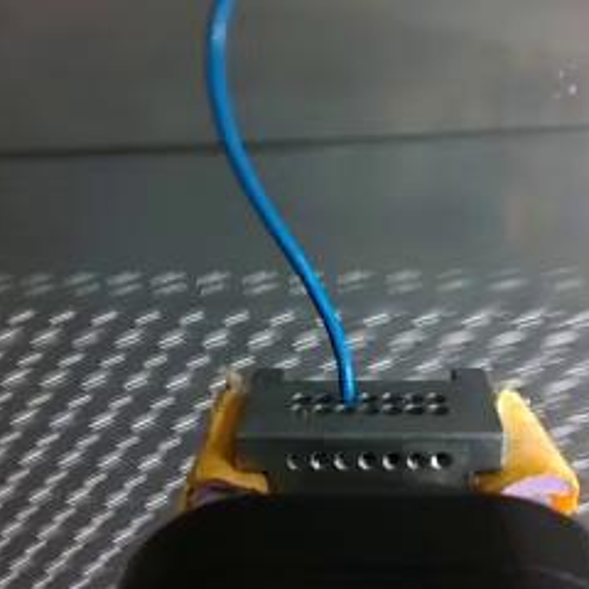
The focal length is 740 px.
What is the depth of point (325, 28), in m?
0.267
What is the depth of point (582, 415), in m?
0.293
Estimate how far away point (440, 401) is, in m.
0.118
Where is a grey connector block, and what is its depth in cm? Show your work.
Position in the image: (406, 442)
Edges: (239, 430), (501, 430)
Apparent size = 501 − 239 = 262 px
Actual size ≈ 3.9 cm
Depth = focal length × actual size / apparent size = 740 × 3.9 / 262 = 11.0 cm
